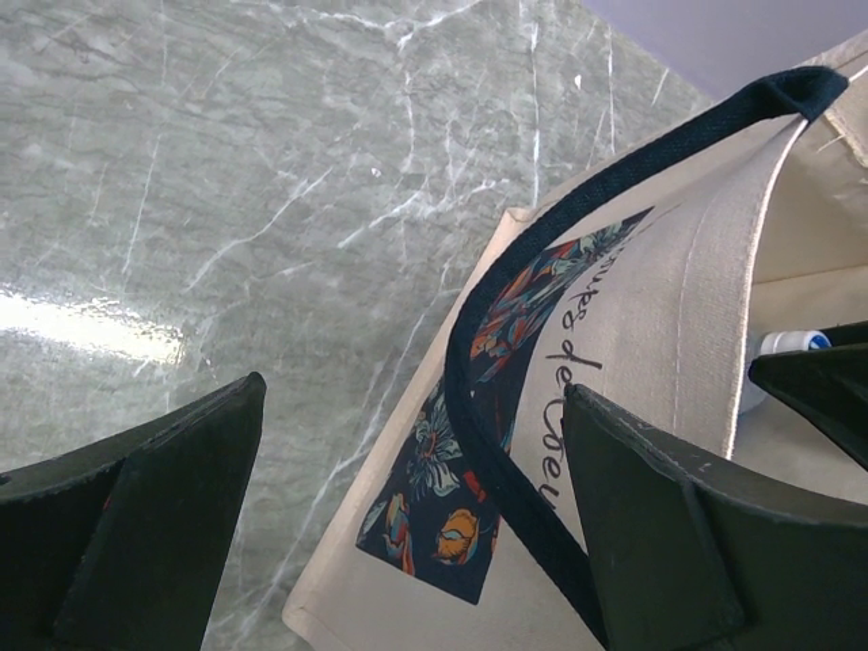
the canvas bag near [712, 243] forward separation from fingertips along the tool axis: 48 mm
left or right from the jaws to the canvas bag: Right
